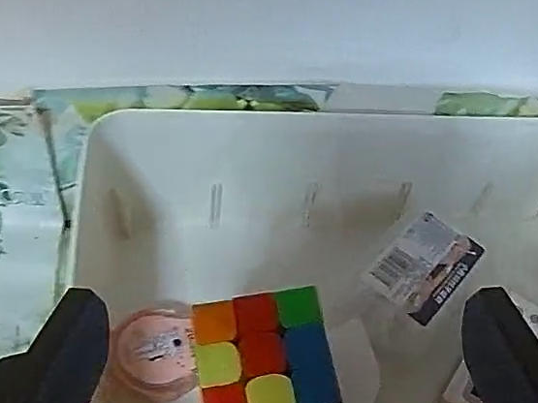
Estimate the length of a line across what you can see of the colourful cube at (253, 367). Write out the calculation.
True span: about 5.3 cm
Edges: (199, 377), (331, 353)
Span in pixels = sqrt((331 - 199)^2 + (377 - 353)^2) = 134 px
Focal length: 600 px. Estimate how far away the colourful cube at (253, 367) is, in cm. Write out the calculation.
Depth = focal length * true span / span in pixels = 600 * 5.3 / 134 = 23.7 cm
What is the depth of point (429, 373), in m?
0.285
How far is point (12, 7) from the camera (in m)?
0.244
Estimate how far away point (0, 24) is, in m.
0.249
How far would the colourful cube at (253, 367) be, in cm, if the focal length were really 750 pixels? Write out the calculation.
Depth = focal length * true span / span in pixels = 750 * 5.3 / 134 = 29.7 cm
